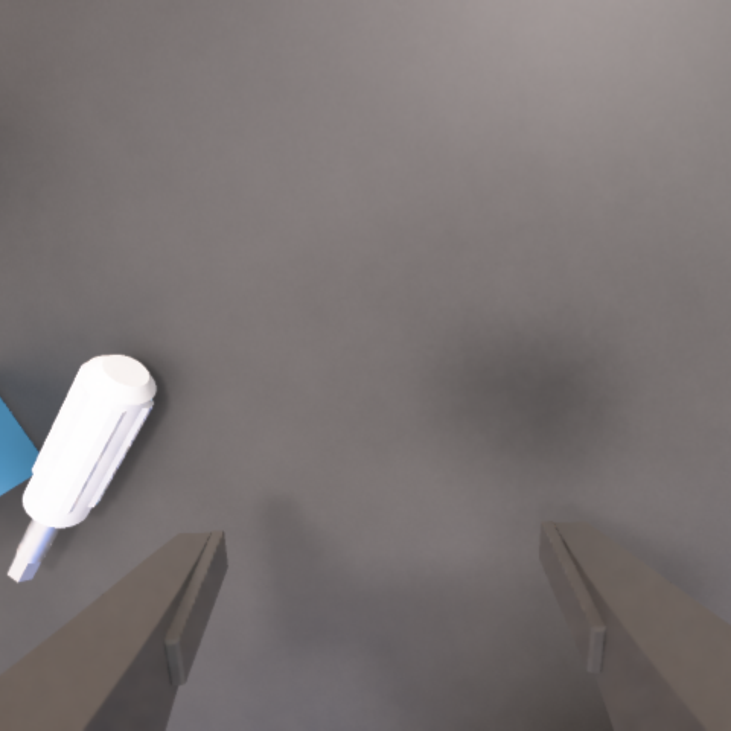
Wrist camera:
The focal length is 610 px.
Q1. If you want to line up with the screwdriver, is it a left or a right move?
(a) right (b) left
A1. (b) left

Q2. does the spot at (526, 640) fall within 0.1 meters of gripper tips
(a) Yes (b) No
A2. (a) Yes

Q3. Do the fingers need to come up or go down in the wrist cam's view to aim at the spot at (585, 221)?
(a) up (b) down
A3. (a) up

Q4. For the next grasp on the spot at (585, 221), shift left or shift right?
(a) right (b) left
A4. (a) right

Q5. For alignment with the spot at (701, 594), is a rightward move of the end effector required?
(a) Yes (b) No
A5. (a) Yes

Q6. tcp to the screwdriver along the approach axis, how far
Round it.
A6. 0.04 meters

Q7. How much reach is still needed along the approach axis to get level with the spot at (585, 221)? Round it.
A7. 0.02 meters

